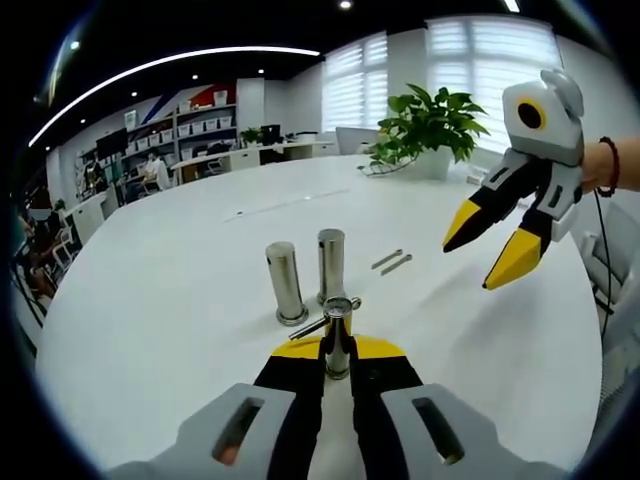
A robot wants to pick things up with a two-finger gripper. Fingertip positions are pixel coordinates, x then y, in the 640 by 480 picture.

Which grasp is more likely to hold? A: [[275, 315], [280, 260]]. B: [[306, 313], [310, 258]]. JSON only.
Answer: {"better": "A", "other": "blocked"}

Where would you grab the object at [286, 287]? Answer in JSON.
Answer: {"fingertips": [[268, 298], [301, 270]]}

